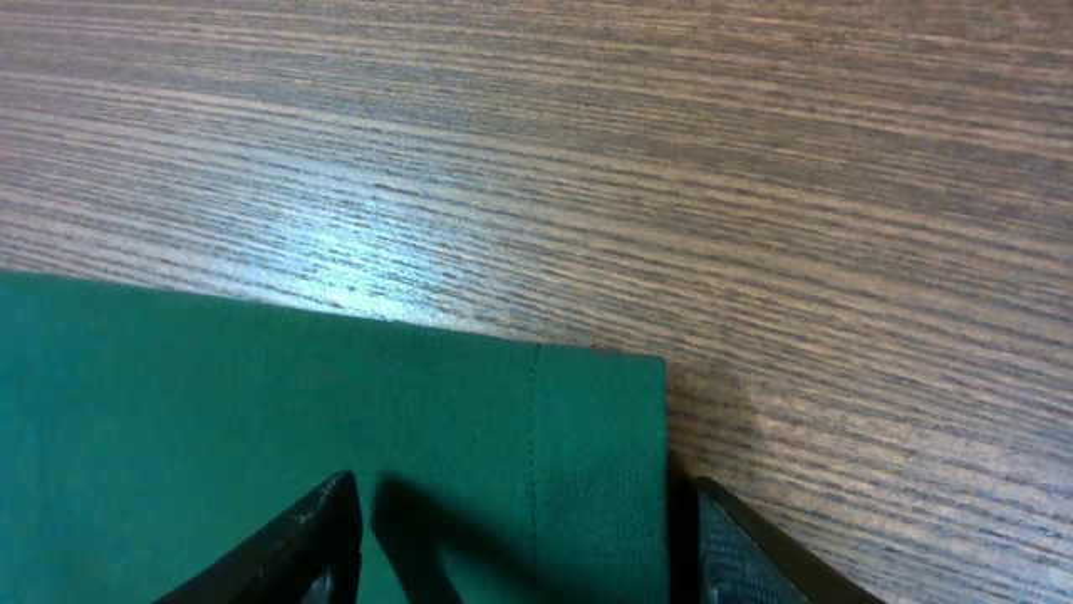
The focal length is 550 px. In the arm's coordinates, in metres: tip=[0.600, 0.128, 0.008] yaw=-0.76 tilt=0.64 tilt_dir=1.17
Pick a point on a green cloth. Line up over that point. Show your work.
Green cloth: pixel (191, 403)
Going straight down, the gripper lands at: (541, 491)
Gap right in the image ≈ -0.090 m
Gap up in the image ≈ 0.015 m
Image right, in the arm's axes = (cos(yaw), sin(yaw)) = (cos(-0.76), sin(-0.76)) = (0.725, -0.689)
Image up, in the arm's axes = (-sin(yaw), cos(yaw)) = (0.689, 0.725)
Move = gap right × image right + gap up × image up = -0.090 × (0.725, -0.689) + 0.015 × (0.689, 0.725) = (-0.055, 0.073) m
Goal = tip + move = (0.600, 0.128) + (-0.055, 0.073) = (0.545, 0.201) m
Length of the move = √((-0.055)² + 0.073²) = 0.091 m
Lined up to begin with (within 0.02 m)? 0.091 ≥ 0.02, so no
